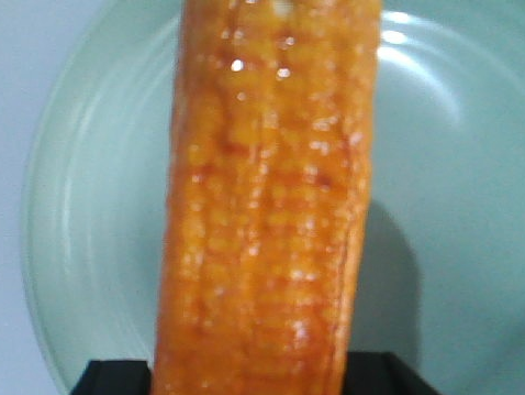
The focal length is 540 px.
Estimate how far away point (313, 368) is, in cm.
9.1
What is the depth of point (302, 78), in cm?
8.7
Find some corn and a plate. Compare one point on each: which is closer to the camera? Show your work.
Corn: pixel (259, 276), depth ≈ 8.8 cm
Plate: pixel (451, 220), depth ≈ 15.8 cm
Depths: 8.8 < 15.8
Closer to the camera: corn
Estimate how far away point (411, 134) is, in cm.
16.4
